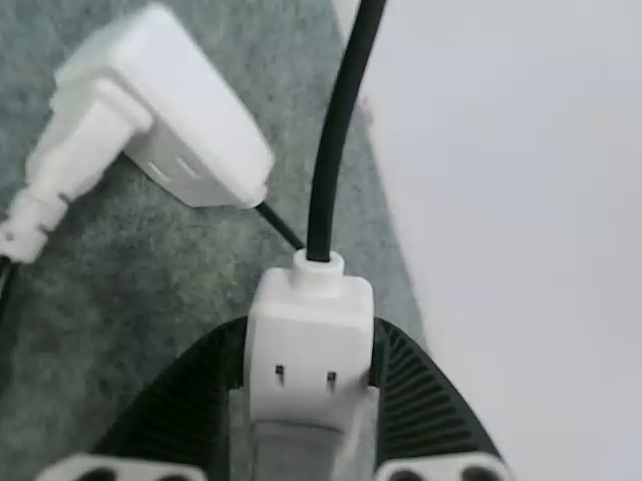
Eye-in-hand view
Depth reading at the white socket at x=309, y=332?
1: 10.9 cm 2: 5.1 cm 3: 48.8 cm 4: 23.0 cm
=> 1
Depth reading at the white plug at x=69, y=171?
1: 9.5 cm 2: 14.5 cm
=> 1
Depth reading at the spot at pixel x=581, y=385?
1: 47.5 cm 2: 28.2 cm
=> 2
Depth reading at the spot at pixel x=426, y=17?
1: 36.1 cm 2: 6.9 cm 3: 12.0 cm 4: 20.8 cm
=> 4
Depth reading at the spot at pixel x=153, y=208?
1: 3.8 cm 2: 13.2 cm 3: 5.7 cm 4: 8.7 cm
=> 2
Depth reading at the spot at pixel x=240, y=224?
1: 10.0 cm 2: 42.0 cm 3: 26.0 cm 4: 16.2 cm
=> 4
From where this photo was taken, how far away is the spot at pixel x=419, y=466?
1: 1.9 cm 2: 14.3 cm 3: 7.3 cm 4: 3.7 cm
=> 3
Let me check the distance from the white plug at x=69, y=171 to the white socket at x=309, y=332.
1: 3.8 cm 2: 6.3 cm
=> 2
